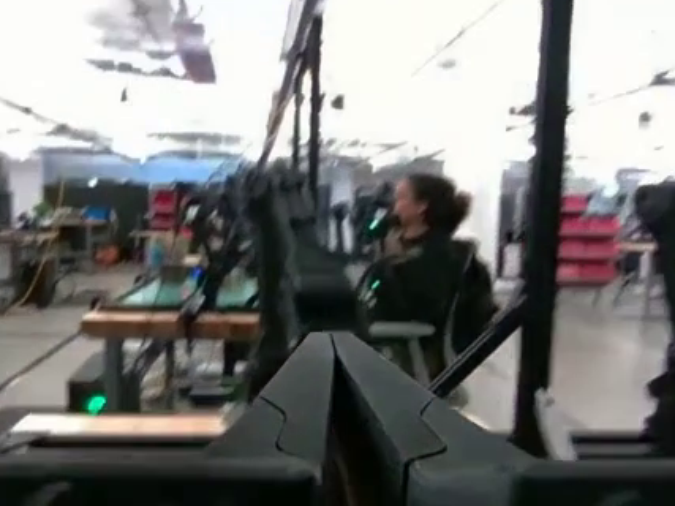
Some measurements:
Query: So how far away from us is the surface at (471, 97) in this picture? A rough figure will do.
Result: 189 in
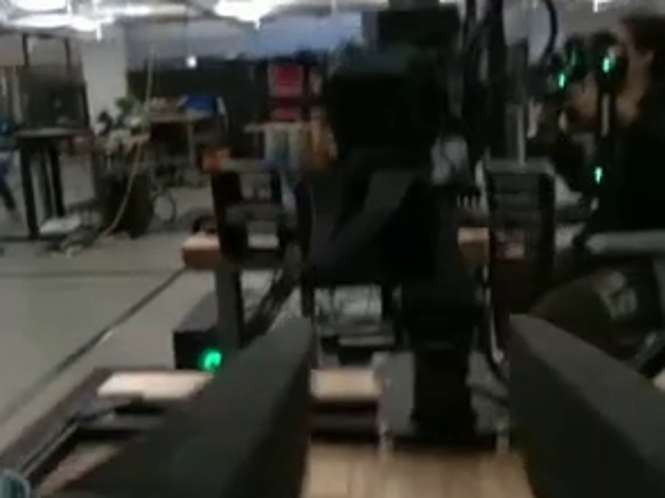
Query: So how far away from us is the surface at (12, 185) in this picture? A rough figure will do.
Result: 240 in
